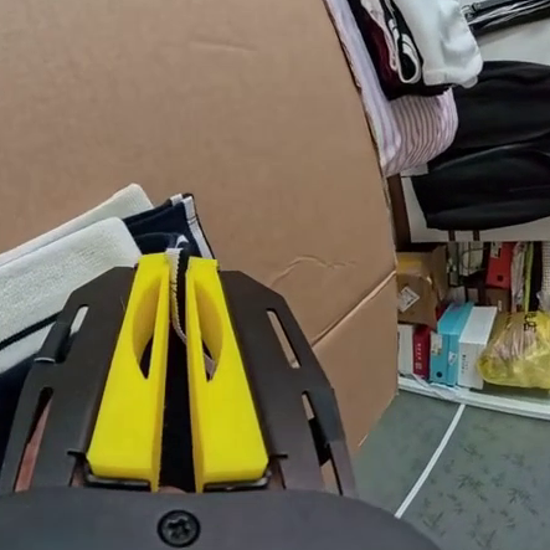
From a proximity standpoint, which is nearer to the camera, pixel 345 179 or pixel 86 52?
pixel 86 52

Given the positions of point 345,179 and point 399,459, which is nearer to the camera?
point 345,179

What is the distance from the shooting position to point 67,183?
31.3cm

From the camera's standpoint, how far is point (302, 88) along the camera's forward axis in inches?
24.32

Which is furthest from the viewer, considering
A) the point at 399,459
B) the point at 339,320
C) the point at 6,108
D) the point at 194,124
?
the point at 399,459

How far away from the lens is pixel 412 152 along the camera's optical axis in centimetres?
114.3

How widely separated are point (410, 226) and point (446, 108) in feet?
5.480

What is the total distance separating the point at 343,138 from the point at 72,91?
0.553 metres

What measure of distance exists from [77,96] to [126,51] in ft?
0.328

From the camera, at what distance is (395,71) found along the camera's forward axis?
0.890 meters

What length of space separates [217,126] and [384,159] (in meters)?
0.547

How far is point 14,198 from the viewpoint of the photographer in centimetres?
27.1

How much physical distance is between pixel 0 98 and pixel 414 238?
323.4 centimetres

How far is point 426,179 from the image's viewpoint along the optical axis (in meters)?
2.570

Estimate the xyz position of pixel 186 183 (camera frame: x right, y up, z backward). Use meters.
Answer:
(-0.108, 0.116, -0.421)

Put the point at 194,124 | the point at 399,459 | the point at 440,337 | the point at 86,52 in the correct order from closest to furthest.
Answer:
the point at 86,52, the point at 194,124, the point at 399,459, the point at 440,337

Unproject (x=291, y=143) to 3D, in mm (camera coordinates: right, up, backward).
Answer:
(35, 224, -583)

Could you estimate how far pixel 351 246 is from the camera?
2.395 feet

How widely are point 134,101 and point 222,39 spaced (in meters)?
0.221

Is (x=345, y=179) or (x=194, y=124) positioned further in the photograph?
(x=345, y=179)

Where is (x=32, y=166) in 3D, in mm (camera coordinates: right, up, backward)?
(-240, 112, -283)

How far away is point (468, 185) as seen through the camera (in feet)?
7.951

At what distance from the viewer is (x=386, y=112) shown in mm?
942
